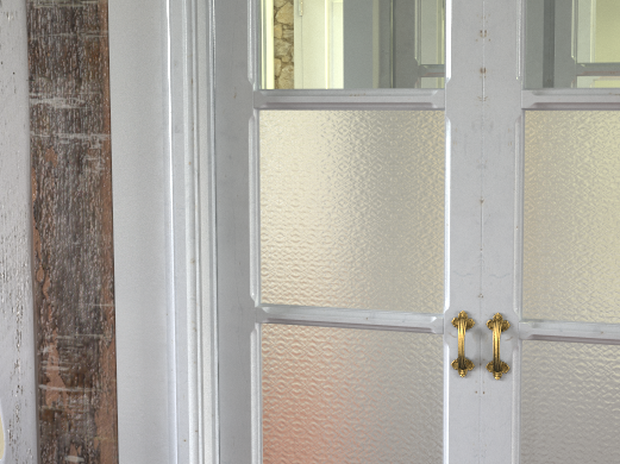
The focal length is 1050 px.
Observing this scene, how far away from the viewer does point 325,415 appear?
2.04 m

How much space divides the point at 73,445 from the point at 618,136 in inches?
48.3

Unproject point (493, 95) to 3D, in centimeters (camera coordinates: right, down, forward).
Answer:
(32, -24, 184)

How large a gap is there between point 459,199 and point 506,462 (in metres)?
0.49

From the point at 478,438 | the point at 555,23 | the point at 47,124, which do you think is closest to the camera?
the point at 555,23

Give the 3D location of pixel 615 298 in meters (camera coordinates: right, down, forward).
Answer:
(0.54, 0.12, 1.82)

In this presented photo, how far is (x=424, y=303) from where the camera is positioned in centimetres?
194

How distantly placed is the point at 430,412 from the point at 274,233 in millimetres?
447

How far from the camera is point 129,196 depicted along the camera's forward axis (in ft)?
6.74

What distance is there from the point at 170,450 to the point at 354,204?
0.60 metres

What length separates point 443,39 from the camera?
6.14 feet

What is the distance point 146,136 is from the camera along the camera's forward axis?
2.03 metres

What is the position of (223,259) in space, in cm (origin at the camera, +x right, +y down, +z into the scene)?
(-17, 5, 205)

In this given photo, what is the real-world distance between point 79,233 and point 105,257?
7 centimetres

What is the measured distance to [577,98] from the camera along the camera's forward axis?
1789 mm

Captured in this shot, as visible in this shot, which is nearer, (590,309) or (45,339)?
(590,309)

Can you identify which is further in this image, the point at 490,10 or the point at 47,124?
the point at 47,124

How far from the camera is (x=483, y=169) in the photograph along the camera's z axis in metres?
1.86

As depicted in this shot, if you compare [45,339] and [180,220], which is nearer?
[180,220]

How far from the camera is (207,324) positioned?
2055 mm

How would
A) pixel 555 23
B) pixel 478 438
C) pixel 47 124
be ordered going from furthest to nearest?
pixel 47 124, pixel 478 438, pixel 555 23

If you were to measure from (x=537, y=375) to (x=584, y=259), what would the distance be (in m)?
0.23

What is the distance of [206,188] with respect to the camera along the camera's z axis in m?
2.03
